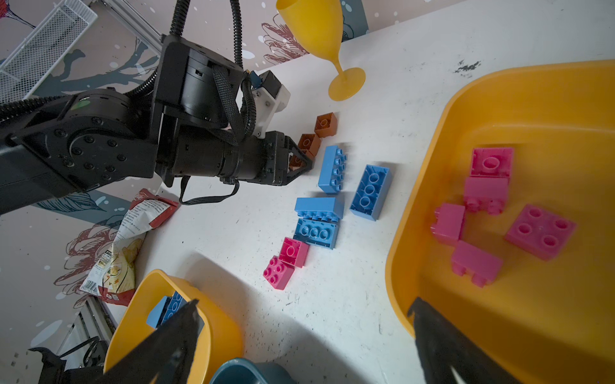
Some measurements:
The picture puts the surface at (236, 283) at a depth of 0.359 meters.
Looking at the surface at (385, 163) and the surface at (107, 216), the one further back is the surface at (107, 216).
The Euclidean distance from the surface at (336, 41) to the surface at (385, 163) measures 0.195 meters.
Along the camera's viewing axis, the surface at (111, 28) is 0.621 meters out.
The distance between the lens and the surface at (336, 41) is 0.333 meters.
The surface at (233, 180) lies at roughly 0.273 meters from the camera.
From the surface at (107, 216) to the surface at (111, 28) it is 0.514 meters.
